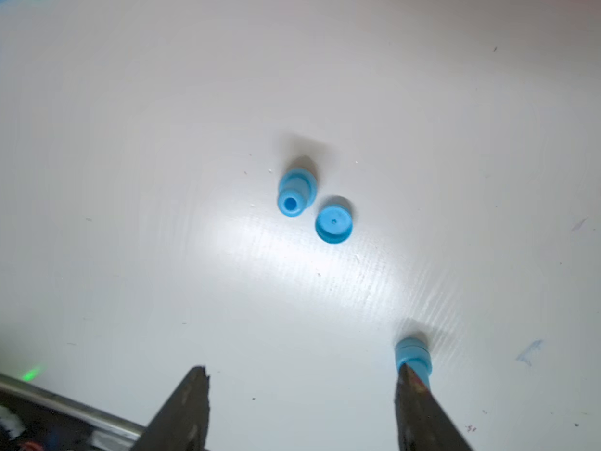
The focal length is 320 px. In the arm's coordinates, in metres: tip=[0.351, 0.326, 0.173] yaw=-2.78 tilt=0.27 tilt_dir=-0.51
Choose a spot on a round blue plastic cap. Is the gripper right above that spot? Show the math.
Round blue plastic cap: pixel (334, 220)
Spot straight below the gripper: (337, 227)
Offset right in the picture ~ -0.002 m
Offset up in the picture ~ 0.005 m
Picture right, in the arm's axes = (cos(yaw), sin(yaw)) = (cos(-2.78), sin(-2.78)) = (-0.935, -0.354)
Picture up, in the arm's axes = (-sin(yaw), cos(yaw)) = (0.354, -0.935)
Move = offset right * picture right + offset up * picture up = -0.002 * (-0.935, -0.354) + 0.005 * (0.354, -0.935) = (0.004, -0.004) m
New position = tip + move = (0.351, 0.326) + (0.004, -0.004) = (0.355, 0.322) m
Distance to move = sqrt(0.004**2 + (-0.004)**2) = 0.006 m
Lined up (within 0.02 m)? 0.006 < 0.02, so yes
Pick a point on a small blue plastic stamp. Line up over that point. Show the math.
Small blue plastic stamp: pixel (299, 182)
Spot straight below the gripper: (337, 227)
Offset right in the picture ~ -0.026 m
Offset up in the picture ~ 0.032 m
Picture right, in the arm's axes = (cos(yaw), sin(yaw)) = (cos(-2.78), sin(-2.78)) = (-0.935, -0.354)
Picture up, in the arm's axes = (-sin(yaw), cos(yaw)) = (0.354, -0.935)
Move = offset right * picture right + offset up * picture up = -0.026 * (-0.935, -0.354) + 0.032 * (0.354, -0.935) = (0.036, -0.021) m
New position = tip + move = (0.351, 0.326) + (0.036, -0.021) = (0.387, 0.305) m
Distance to move = sqrt(0.036**2 + (-0.021)**2) = 0.042 m
Lined up already (within 0.02 m)? 0.042 >= 0.02, so no
